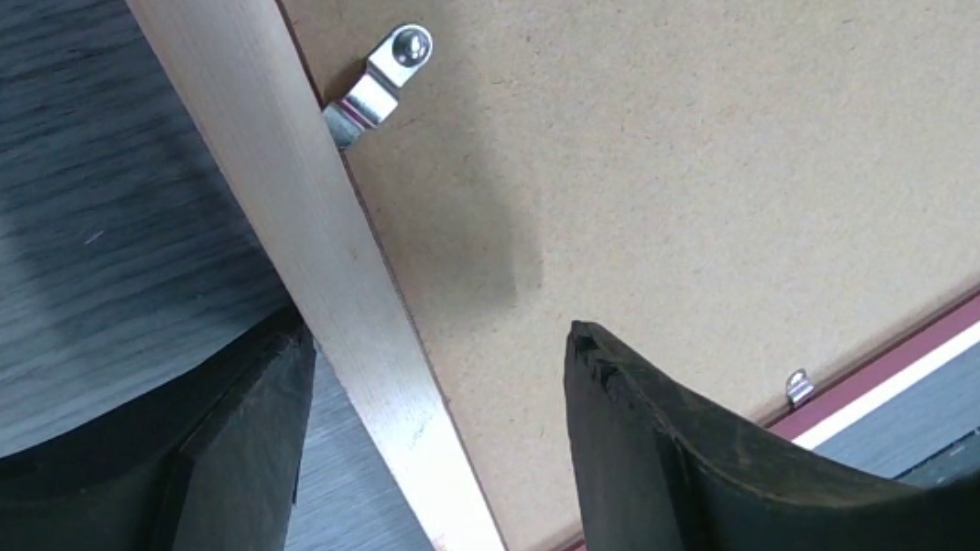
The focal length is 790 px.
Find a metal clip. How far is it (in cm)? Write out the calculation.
Location: (381, 85)
Edges: (334, 137), (426, 30)
Apparent size = √((426 − 334)² + (137 − 30)²) = 141 px
Physical size ≈ 2.2 cm
Distance from the camera = focal length × physical size / apparent size = 790 × 2.2 / 141 = 12.3 cm
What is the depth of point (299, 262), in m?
0.130
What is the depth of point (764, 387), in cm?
24.8
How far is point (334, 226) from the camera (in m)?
0.129
